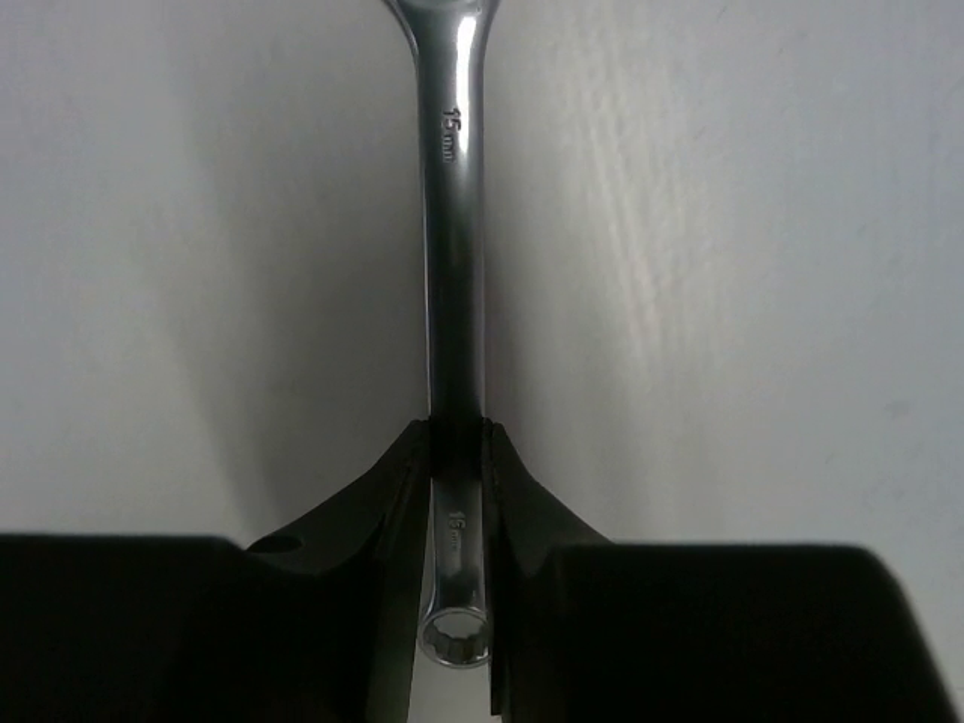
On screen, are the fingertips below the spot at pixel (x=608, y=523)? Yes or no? No
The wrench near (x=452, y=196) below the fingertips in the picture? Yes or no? No
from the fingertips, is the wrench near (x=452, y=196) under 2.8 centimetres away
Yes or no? No
